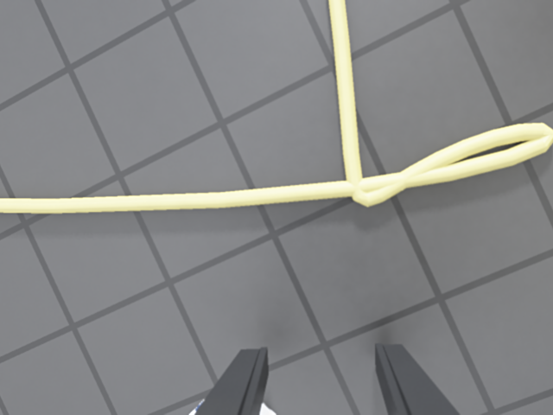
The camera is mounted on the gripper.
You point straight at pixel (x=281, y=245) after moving 1 centimetre left and 4 centimetres up.
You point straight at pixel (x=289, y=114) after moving 1 centimetre left and 8 centimetres up.
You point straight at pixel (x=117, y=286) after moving 8 centimetres left and 2 centimetres up.
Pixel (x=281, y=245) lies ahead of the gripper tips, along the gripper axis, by 1 centimetre.
